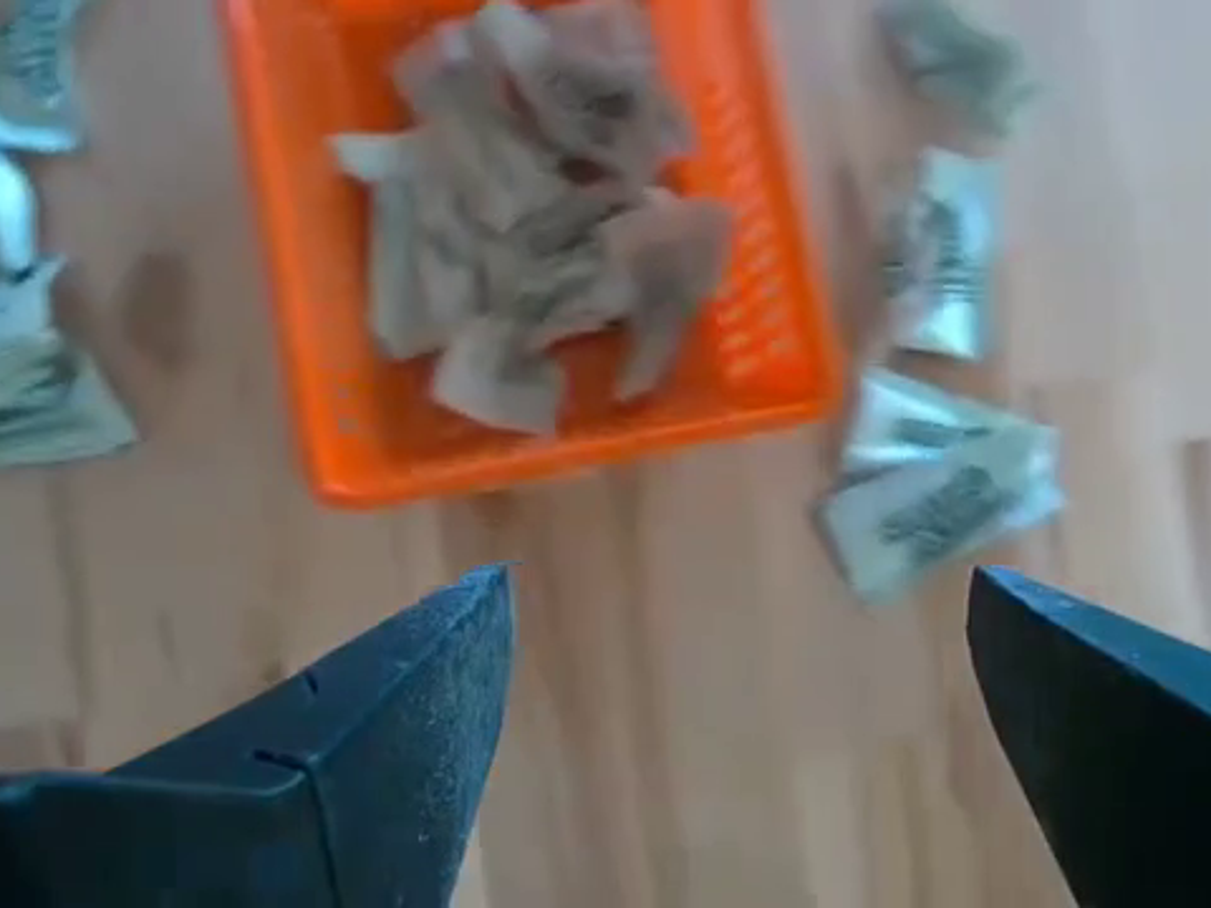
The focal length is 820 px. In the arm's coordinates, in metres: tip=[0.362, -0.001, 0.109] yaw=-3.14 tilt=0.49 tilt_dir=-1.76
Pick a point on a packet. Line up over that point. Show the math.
Packet: at (959, 64)
Spot straight below the gripper: (664, 573)
Offset right in the image ≈ 0.086 m
Offset up in the image ≈ 0.151 m
Image right, in the arm's axes = (cos(yaw), sin(yaw)) = (cos(-3.14), sin(-3.14)) = (-1.000, -0.002)
Image up, in the arm's axes = (-sin(yaw), cos(yaw)) = (0.002, -1.000)
Move = offset right × image right + offset up × image up = 0.086 × (-1.000, -0.002) + 0.151 × (0.002, -1.000) = (-0.086, -0.151) m
New position = tip + move = (0.362, -0.001) + (-0.086, -0.151) = (0.276, -0.152) m
Distance to move = √((-0.086)² + (-0.151)²) = 0.174 m
Lined up already (within 0.02 m)? 0.174 ≥ 0.02, so no
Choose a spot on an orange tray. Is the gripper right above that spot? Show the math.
Orange tray: at (389, 450)
Spot straight below the gripper: (664, 573)
Offset right in the image ≈ -0.072 m
Offset up in the image ≈ 0.030 m
Image right, in the arm's axes = (cos(yaw), sin(yaw)) = (cos(-3.14), sin(-3.14)) = (-1.000, -0.002)
Image up, in the arm's axes = (-sin(yaw), cos(yaw)) = (0.002, -1.000)
Move = offset right × image right + offset up × image up = -0.072 × (-1.000, -0.002) + 0.030 × (0.002, -1.000) = (0.072, -0.030) m
New position = tip + move = (0.362, -0.001) + (0.072, -0.030) = (0.434, -0.031) m
Distance to move = √(0.072² + (-0.030)²) = 0.078 m
Lined up (within 0.02 m)? 0.078 ≥ 0.02, so no
